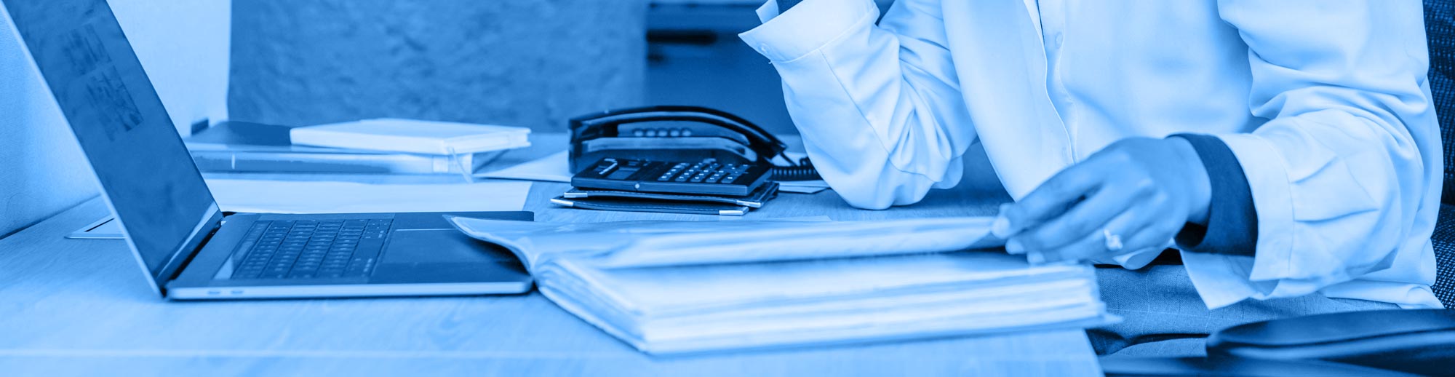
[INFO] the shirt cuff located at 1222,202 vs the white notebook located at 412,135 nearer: the shirt cuff
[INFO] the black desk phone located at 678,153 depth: 139.3 centimetres
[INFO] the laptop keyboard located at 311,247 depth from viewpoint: 97.5 centimetres
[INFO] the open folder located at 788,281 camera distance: 82.9 centimetres
